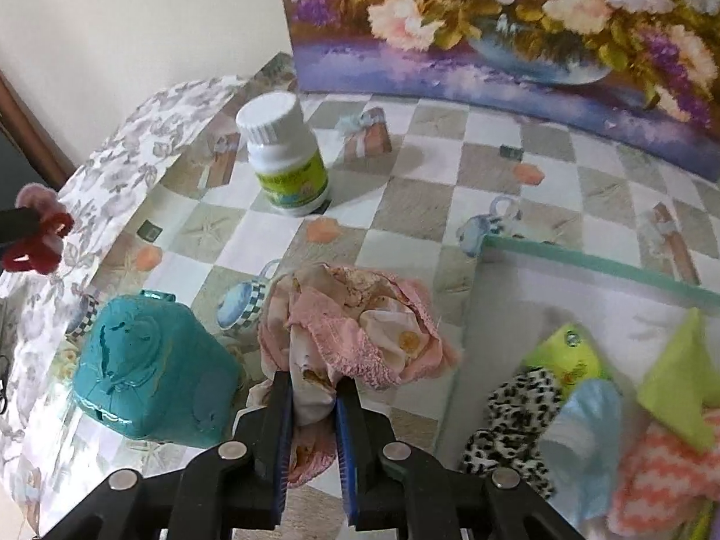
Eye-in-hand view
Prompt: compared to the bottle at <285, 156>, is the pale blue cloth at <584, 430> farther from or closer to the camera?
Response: Closer.

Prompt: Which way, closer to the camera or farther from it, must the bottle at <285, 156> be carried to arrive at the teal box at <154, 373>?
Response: Closer.

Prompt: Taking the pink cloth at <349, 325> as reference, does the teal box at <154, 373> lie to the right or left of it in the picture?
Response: Left.

